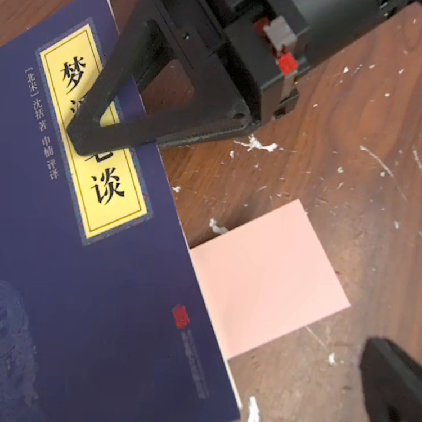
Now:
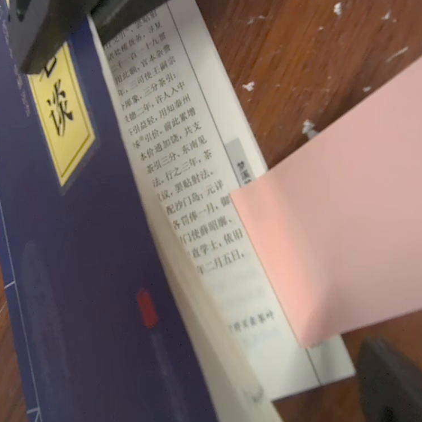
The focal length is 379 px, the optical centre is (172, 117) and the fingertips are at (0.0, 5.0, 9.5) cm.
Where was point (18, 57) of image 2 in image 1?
[72, 140]
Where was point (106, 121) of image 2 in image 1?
[164, 207]
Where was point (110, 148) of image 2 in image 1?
[163, 225]
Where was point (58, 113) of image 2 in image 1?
[104, 188]
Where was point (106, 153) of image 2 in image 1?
[155, 226]
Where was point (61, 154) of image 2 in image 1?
[97, 216]
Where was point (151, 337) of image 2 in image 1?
[180, 333]
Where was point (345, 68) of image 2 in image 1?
[235, 191]
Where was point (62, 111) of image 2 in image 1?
[111, 188]
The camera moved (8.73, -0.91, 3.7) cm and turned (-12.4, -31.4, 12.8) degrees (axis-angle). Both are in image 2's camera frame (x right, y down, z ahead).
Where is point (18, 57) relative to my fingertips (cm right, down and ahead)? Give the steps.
In image 1: (72, 140)
Lens distortion: small
Corrected for the turn = (72, 140) rotated by (12.4, 31.4, -12.8) degrees = (282, 54)
Shift in x = 282 - 18 = 264 px
Pixels from centre = 282 - 172 = 110 px
Depth = (focal length × move right - pixels from centre × move ahead) / shift = (379 × 8.73 - 110 × 3.7) / 264 = (3308.67 - 407) / 264 = 2901.67 / 264 = 11.0 cm
Right of the camera = (x - centre x) × depth / focal length = (18 - 172) × 11.0 / 379 = -4.5 cm
Down from the camera = (y - centre y) × depth / focal length = (57 - 117) × 11.0 / 379 = -1.7 cm
From the fingertips = (right, down, depth) - fingertips = (-4.5, -1.7, 11.0) - (0.0, 5.0, 9.5) = (-4.5, -6.7, 1.5) cm
Between the fingers? no
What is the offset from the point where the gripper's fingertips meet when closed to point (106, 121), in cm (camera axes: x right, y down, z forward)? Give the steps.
In image 1: (164, 207)
Lens distortion: small
Corrected for the turn = (164, 207) rotated by (12.4, 31.4, -12.8) degrees = (403, 103)
Shift in x = 403 - 106 = 297 px
Pixels from centre = 403 - 172 = 231 px
Depth = (focal length × move right - pixels from centre × move ahead) / shift = (379 × 8.73 - 231 × 3.7) / 297 = (3308.67 - 854.7) / 297 = 2453.97 / 297 = 8.3 cm
Right of the camera = (x - centre x) × depth / focal length = (106 - 172) × 8.3 / 379 = -1.4 cm
Down from the camera = (y - centre y) × depth / focal length = (121 - 117) × 8.3 / 379 = 0.1 cm
From the fingertips = (right, down, depth) - fingertips = (-1.4, 0.1, 8.3) - (0.0, 5.0, 9.5) = (-1.4, -4.9, -1.2) cm
Between the fingers? no
